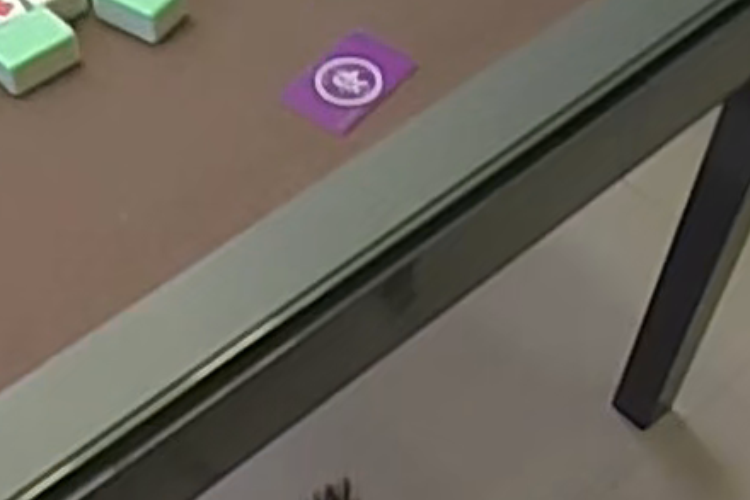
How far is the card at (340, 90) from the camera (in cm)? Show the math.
Edge pixels: (307, 119), (389, 45)
Physical span ≈ 7.3 cm
Span in the image = √((389 - 307)² + (119 - 45)²) = 110 px
Focal length ≈ 1190 px
Depth = focal length · physical span / span in the image = 1190 · 7.3 / 110 = 79.0 cm
